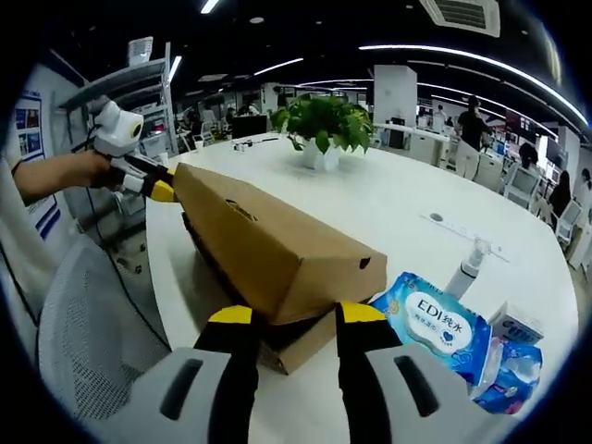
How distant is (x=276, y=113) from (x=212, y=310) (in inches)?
25.53

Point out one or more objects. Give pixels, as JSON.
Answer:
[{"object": "small carton", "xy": [519, 325]}, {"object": "spray bottle", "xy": [468, 263]}, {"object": "grey mesh chair", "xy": [83, 315]}]

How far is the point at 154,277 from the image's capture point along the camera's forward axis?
0.28 metres

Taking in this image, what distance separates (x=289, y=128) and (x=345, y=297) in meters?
0.62

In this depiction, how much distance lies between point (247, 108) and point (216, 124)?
102.5 cm

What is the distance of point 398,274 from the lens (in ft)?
0.93

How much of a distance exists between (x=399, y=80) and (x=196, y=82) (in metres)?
6.18

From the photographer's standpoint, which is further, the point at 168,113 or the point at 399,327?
the point at 168,113

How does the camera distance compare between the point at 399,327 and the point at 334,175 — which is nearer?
the point at 399,327

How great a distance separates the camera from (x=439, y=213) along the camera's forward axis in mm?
432

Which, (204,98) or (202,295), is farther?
(204,98)

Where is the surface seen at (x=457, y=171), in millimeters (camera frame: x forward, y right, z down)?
(1936, 2182, -638)

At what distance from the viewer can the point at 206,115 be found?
488.2 centimetres

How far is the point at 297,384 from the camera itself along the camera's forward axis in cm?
15.6

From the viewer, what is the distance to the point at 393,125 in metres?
3.03

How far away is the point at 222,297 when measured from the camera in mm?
262

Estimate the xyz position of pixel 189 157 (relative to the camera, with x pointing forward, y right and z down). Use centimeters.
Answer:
(115.8, -74.7, -42.1)

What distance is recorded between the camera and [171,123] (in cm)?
158.0
